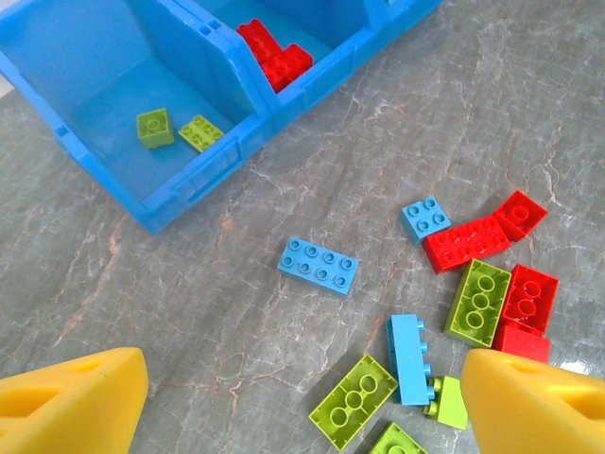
Input: What's the biggest dimension of the green brick near (341,415)?
Output: 6.5 cm
Input: Estimate depth: the green brick near (341,415).
Output: 27.3 cm
Input: 1 cm of clearance, enough for the small red lego near (520,213)? Write 1 for yes and 0 for no.
Output: 0
Input: Tell which is farther away: the small red lego near (520,213) or the yellow-green lego near (154,127).
Output: The yellow-green lego
